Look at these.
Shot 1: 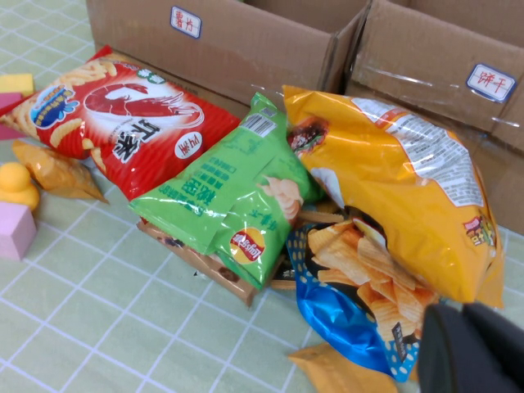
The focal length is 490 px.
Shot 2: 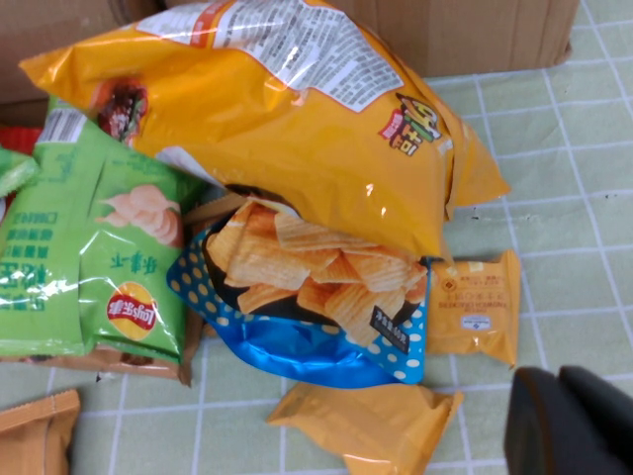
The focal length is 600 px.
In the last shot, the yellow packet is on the right.
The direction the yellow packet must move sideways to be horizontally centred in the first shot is left.
